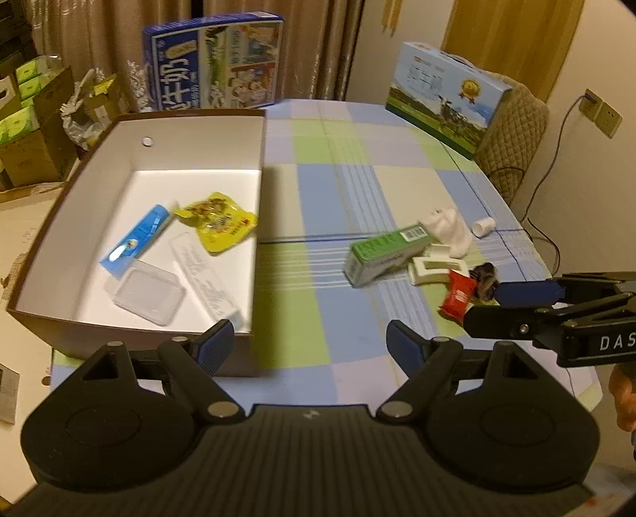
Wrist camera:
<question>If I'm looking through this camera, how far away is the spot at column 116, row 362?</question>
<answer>Around 7.3 cm</answer>
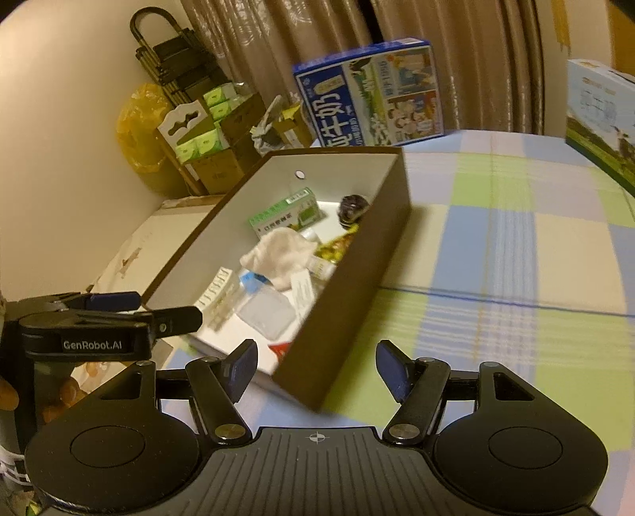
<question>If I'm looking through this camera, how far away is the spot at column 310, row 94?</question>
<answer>Around 48.5 cm</answer>
